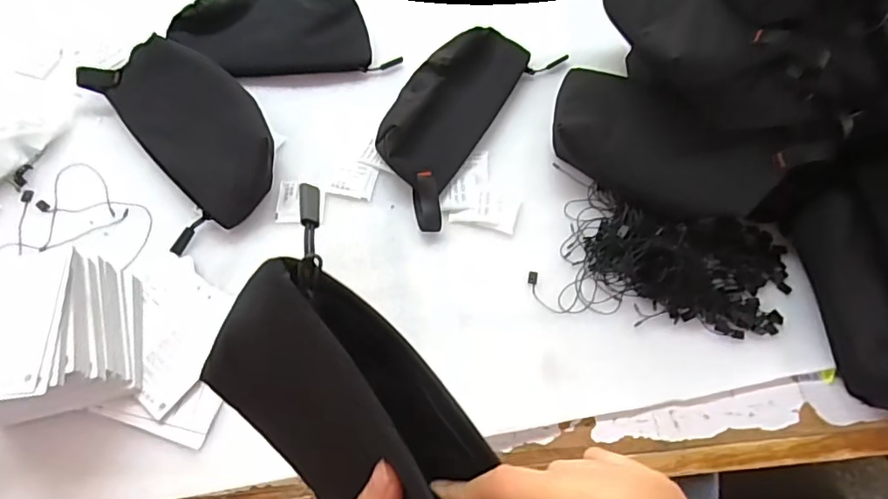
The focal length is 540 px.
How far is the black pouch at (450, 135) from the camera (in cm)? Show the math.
Endpoints: (564, 55), (433, 232)
True size ≈ 19.9 cm
Apparent size = √((564 − 433)² + (232 − 55)²) = 220 px
Depth = focal length × true size ÷ apparent size = 540 × 19.9 ÷ 220 = 48.8 cm
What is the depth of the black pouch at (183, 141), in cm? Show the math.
Endpoints: (137, 44), (238, 225)
True size ≈ 17.9 cm
Apparent size = √((238 − 137)² + (225 − 44)²) = 207 px
Depth = focal length × true size ÷ apparent size = 540 × 17.9 ÷ 207 = 46.7 cm
